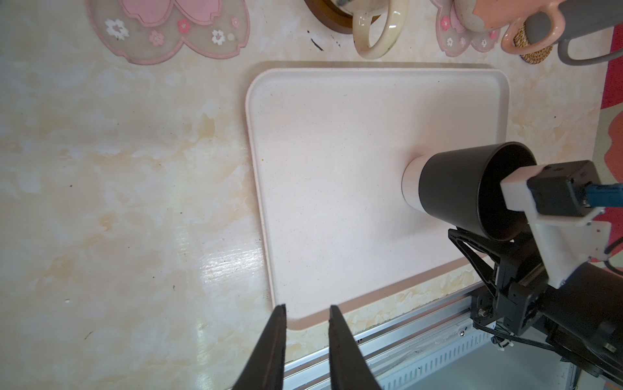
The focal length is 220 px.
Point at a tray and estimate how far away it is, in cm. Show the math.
Position in the image: (340, 126)
Opposite edges: (377, 68), (377, 299)
Span in the image = 299 - 68 = 231 px
Actual span ≈ 27.4 cm
Depth = focal length × actual span / span in the image = 220 × 27.4 / 231 = 26.1 cm
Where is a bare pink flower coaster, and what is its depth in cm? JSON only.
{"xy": [143, 30], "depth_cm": 17.7}
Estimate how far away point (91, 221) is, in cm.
18.5
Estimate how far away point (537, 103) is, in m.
0.360
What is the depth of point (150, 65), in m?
0.182
